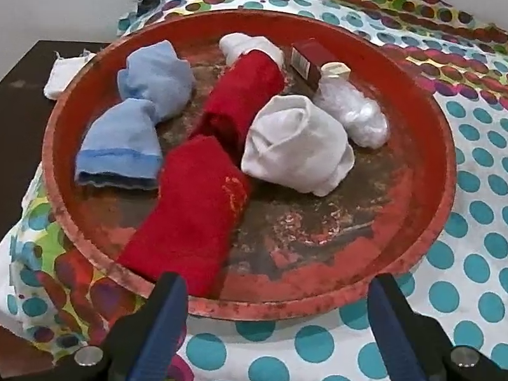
(1) If crop_x is updated from the light blue rolled sock @ (137, 124)'s center x to the white rolled sock @ (299, 146)'s center x, does the crop move toward the left or right?
Solution: right
(2) Listing the light blue rolled sock @ (137, 124) and the white rolled sock @ (299, 146) by position from left to right, someone accidentally reversed the order. Which ended up first, the light blue rolled sock @ (137, 124) or the white rolled sock @ (299, 146)?
Solution: the white rolled sock
